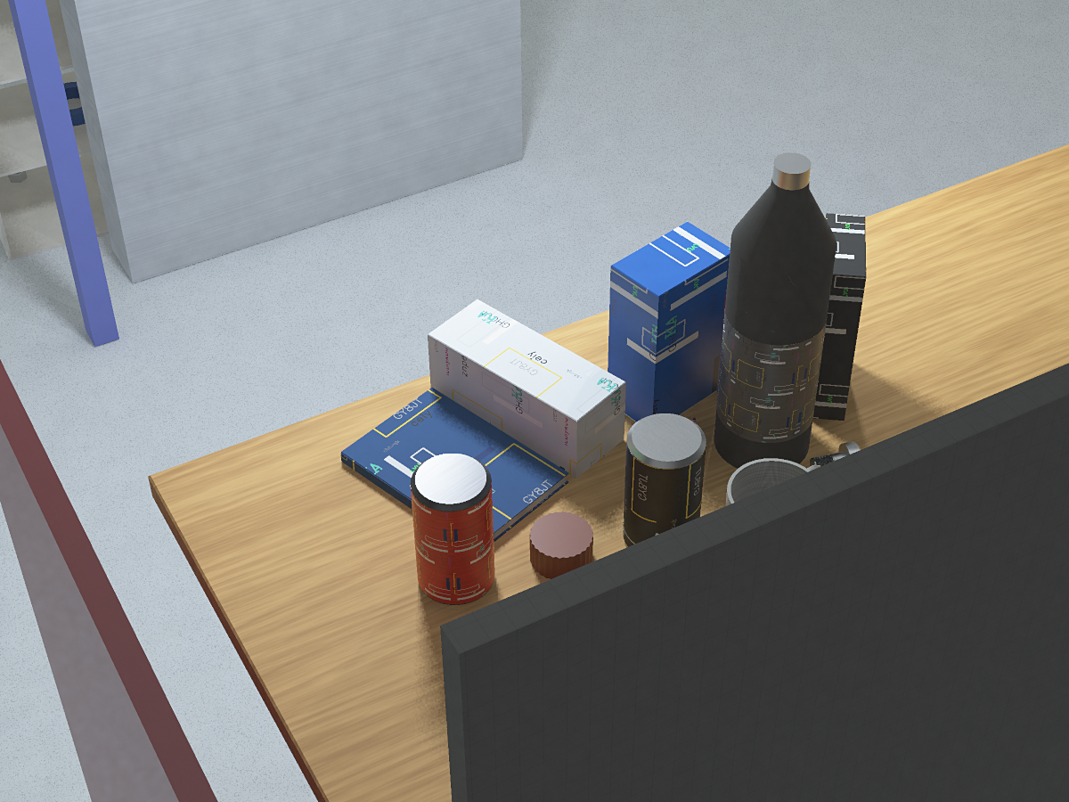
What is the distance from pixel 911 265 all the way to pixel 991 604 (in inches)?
32.01

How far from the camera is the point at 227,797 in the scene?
2.375 meters

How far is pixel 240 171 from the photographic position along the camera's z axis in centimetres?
316.3

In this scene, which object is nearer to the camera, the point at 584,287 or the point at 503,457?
the point at 503,457

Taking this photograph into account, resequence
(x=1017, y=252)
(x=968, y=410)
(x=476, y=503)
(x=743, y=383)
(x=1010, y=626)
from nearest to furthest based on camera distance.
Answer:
(x=968, y=410), (x=1010, y=626), (x=476, y=503), (x=743, y=383), (x=1017, y=252)

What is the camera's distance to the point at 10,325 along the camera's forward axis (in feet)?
10.219

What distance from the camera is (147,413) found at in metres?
2.941

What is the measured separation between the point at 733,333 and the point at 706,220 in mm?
1853

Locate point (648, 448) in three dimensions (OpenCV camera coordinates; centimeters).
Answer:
(9.4, 3.9, 144.2)

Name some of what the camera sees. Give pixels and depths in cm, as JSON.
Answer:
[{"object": "cap", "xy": [560, 544], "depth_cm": 149.1}]

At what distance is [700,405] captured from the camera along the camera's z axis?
166.0 cm

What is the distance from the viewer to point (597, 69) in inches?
146.78

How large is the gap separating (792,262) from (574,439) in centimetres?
26.2

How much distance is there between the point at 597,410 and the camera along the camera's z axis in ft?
5.117

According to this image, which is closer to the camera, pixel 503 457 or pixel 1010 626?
pixel 1010 626

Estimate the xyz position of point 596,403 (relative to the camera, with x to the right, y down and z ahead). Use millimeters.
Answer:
(55, 2, 1557)

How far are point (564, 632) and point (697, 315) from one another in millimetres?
763

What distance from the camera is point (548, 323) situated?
311.0 cm
